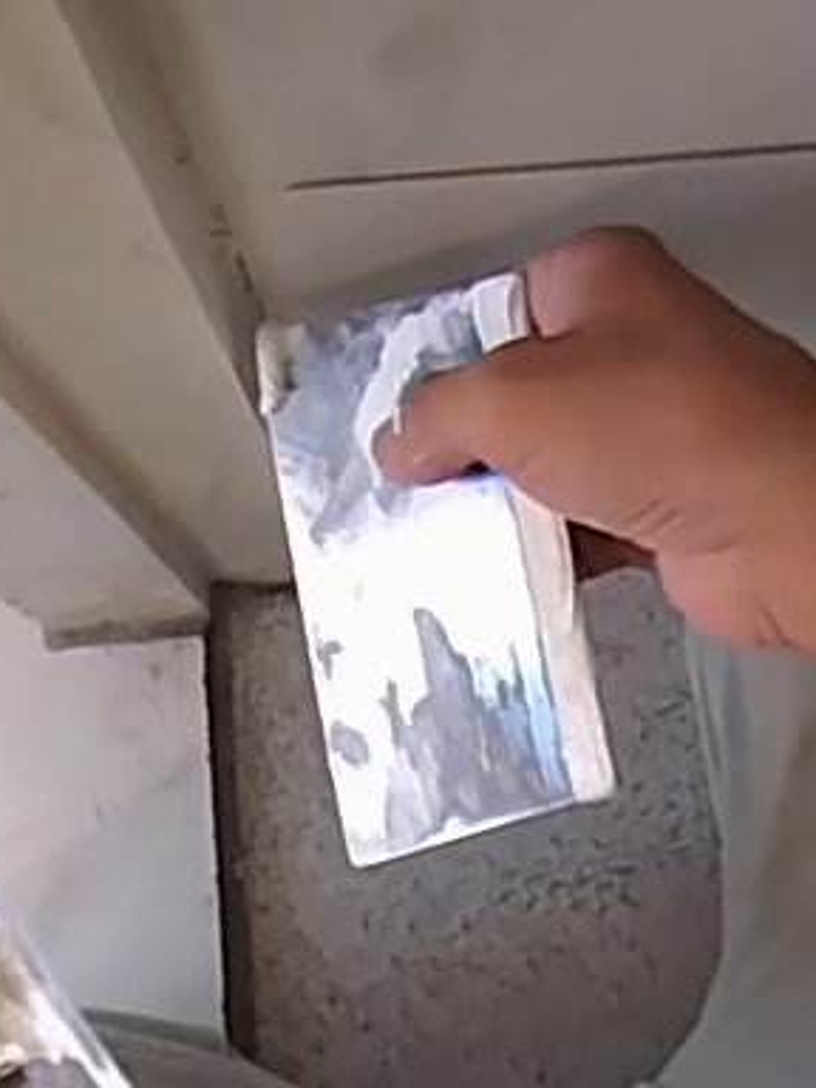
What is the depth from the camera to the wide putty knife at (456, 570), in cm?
39.6
